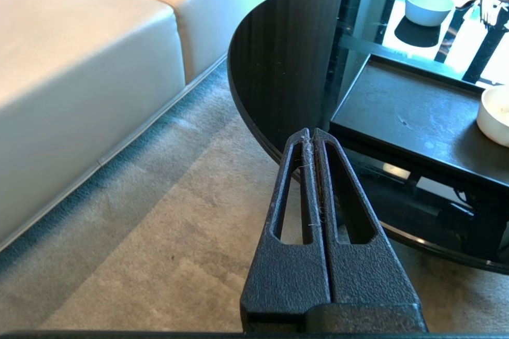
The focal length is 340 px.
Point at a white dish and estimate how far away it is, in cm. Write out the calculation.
Location: (428, 6)
Opposite edges: (405, 7), (451, 9)
Apparent size = sqrt((451 - 405)^2 + (9 - 7)^2) = 46 px
Real size: about 11.7 cm
Distance from the camera = focal length * real size / apparent size = 340 * 11.7 / 46 = 86.5 cm
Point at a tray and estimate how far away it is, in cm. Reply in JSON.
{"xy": [407, 108], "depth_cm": 59.2}
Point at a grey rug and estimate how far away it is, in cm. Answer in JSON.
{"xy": [131, 261], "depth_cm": 83.4}
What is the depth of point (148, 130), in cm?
115.3
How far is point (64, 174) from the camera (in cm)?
76.3
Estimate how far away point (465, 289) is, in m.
0.836
